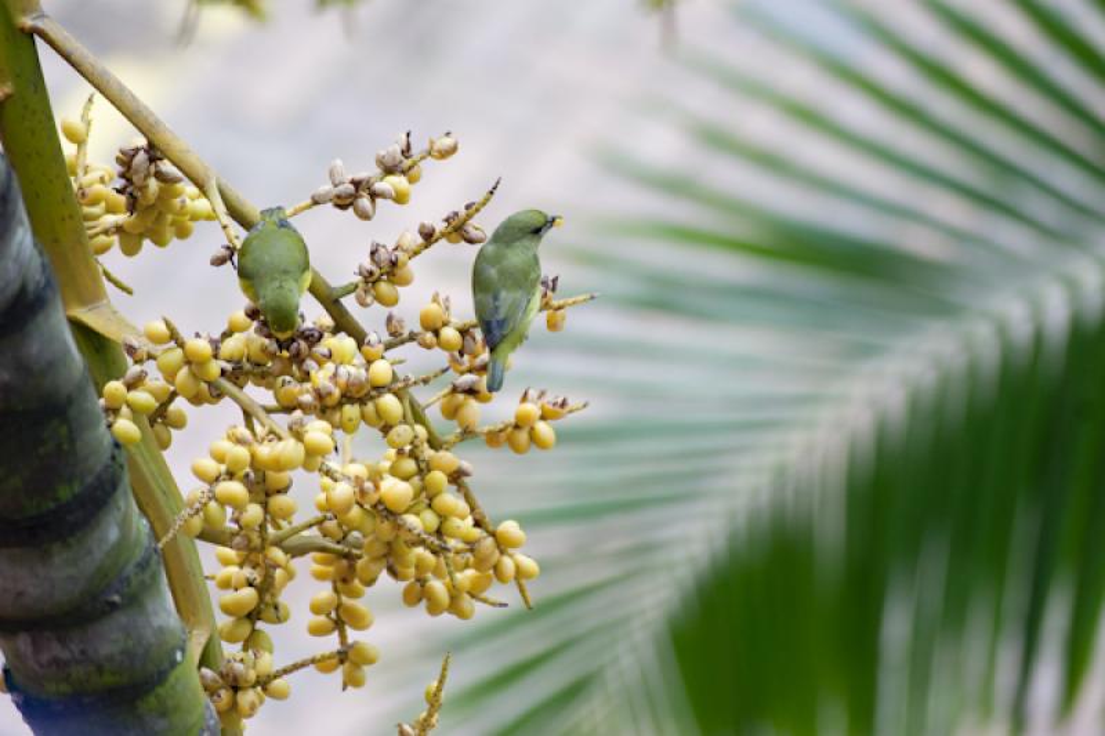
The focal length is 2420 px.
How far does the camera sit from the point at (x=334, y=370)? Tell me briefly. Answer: Depth: 122 cm.
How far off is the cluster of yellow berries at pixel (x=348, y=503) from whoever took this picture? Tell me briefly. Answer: 123 cm.
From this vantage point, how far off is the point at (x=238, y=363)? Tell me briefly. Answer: About 124 cm.
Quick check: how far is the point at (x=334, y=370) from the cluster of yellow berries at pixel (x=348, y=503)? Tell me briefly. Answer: Close to 7 cm.
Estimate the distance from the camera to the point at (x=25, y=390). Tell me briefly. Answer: The point at (x=25, y=390) sits about 109 cm away.
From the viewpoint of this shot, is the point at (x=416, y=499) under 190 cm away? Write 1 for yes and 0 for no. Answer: 1
